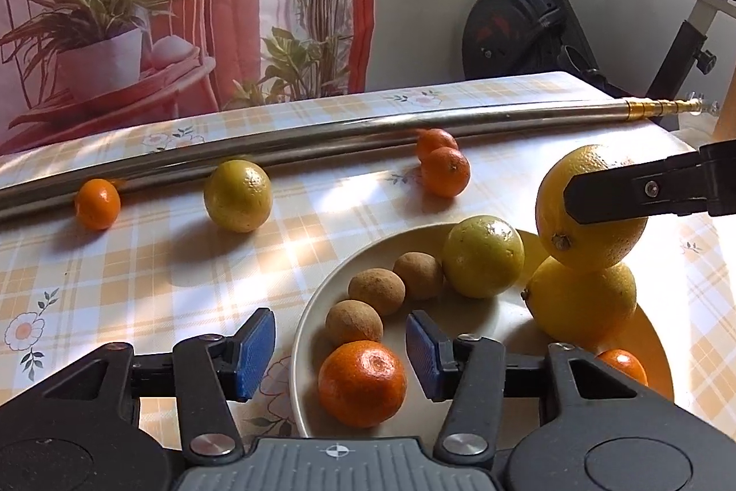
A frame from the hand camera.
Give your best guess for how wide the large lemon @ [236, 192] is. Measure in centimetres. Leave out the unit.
4.5
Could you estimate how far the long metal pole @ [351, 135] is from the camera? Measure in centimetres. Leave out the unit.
35.7
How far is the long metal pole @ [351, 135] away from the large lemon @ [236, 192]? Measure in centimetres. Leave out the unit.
13.0
